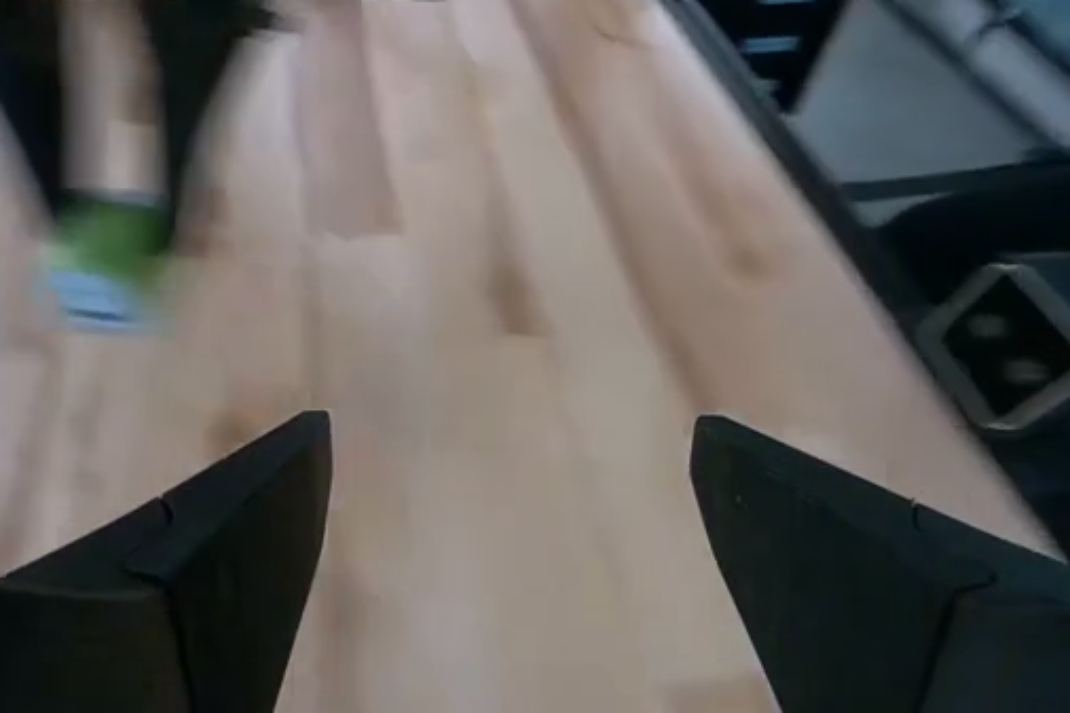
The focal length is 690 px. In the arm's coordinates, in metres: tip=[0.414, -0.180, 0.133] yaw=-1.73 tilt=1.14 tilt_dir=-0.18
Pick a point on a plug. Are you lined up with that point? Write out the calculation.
Plug: at (104, 267)
Where the gripper would land if lowered straight down: (465, 693)
Offset right in the picture ≈ -0.107 m
Offset up in the picture ≈ 0.089 m
Picture right, in the arm's axes = (cos(yaw), sin(yaw)) = (cos(-1.73), sin(-1.73)) = (-0.159, -0.987)
Picture up, in the arm's axes = (-sin(yaw), cos(yaw)) = (0.987, -0.159)
Move = offset right × picture right + offset up × picture up = -0.107 × (-0.159, -0.987) + 0.089 × (0.987, -0.159) = (0.105, 0.091) m
New position = tip + move = (0.414, -0.180) + (0.105, 0.091) = (0.519, -0.089) m
Length of the move = √(0.105² + 0.091²) = 0.139 m
Lined up (within 0.02 m)? 0.139 ≥ 0.02, so no
